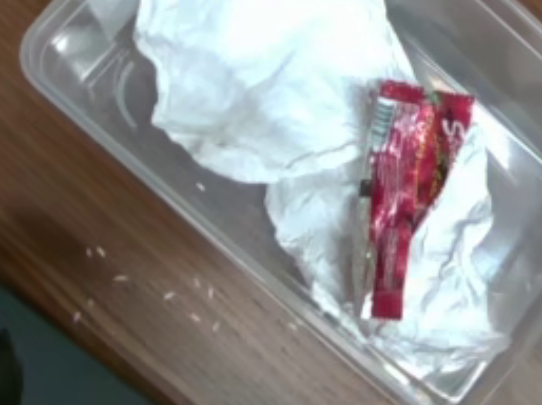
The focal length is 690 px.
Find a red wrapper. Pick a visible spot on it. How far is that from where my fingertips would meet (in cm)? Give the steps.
Where the fingertips would meet: at (344, 362), depth ≈ 9.5 cm
Red wrapper: at (420, 119), depth ≈ 39.9 cm
Ahead = object depth − fingertip depth = 39.9 − 9.5 = 30.4 cm
Right of the fingertips ≈ 4.1 cm
Down from the fingertips ≈ -3.4 cm
Distance = √(ahead² + right² + down²) = √(30.4² + 4.1² + (-3.4)²) = 30.9 cm
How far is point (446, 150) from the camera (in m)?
0.396
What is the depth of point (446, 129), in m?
0.397
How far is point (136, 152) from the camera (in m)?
0.392
